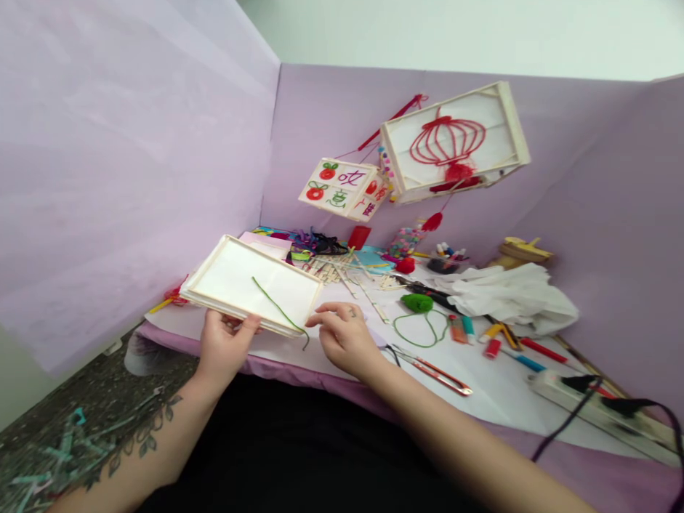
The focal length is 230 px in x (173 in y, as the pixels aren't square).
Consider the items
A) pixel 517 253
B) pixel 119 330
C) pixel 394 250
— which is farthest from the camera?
pixel 394 250

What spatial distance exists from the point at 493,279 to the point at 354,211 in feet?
1.296

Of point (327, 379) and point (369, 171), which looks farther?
point (369, 171)

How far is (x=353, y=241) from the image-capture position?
0.812 meters

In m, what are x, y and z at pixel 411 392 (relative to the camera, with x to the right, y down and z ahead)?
(0.072, 0.203, 0.293)

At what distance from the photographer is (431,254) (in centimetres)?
83.4

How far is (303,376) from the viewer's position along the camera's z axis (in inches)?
13.43

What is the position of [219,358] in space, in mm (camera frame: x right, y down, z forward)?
(-144, 164, 246)

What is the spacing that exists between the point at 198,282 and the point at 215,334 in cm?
9.1

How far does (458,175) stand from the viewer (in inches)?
19.57

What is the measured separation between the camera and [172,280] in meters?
0.360

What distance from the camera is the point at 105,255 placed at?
0.694 feet

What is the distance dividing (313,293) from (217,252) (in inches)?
7.18

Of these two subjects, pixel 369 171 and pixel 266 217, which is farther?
pixel 266 217

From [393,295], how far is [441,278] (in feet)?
0.729

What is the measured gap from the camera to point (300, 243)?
28.71 inches

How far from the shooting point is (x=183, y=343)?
32.5 cm

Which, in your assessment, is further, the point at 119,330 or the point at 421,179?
the point at 421,179

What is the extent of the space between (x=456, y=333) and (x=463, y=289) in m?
0.159

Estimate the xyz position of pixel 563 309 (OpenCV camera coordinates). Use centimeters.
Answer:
(40.9, 13.7, 58.8)

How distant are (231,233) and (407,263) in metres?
0.521

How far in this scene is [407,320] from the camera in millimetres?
535

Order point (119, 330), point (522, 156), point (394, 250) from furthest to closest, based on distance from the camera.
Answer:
point (394, 250) > point (522, 156) > point (119, 330)
